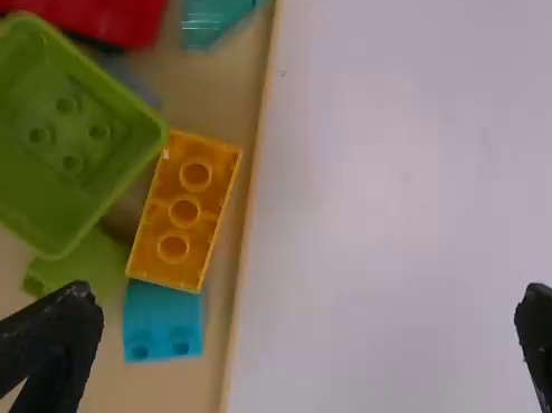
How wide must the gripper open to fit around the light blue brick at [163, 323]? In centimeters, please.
3.3 cm
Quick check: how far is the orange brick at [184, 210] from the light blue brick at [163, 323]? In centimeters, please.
4.8 cm
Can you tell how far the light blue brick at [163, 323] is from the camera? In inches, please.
7.1 in
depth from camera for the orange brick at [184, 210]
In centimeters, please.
18.3 cm
